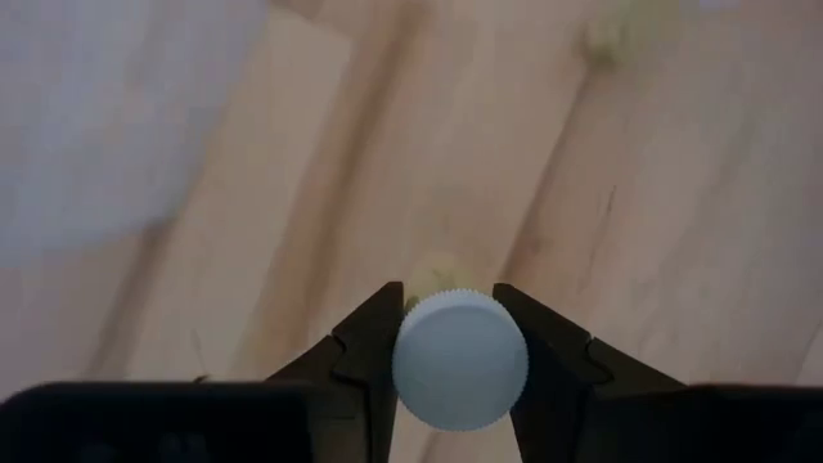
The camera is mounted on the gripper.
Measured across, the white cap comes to 25 millimeters.
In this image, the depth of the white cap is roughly 77 millimeters.
